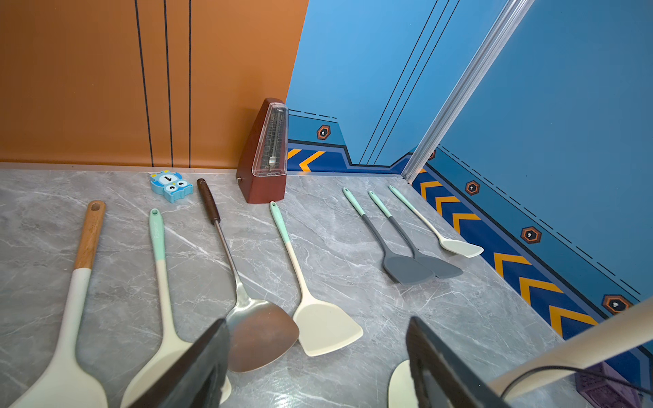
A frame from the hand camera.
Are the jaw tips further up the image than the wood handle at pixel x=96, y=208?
No
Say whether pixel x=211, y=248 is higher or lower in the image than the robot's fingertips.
Higher
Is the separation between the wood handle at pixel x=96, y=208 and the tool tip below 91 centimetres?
Yes
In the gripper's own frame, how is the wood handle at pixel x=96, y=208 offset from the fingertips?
35.6 centimetres to the left / 8.8 centimetres down / 25.7 centimetres forward
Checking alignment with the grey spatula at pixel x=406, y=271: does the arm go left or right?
right
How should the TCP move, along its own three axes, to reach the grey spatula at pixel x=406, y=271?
18.5 centimetres to the right / 25.5 centimetres down / 30.5 centimetres forward
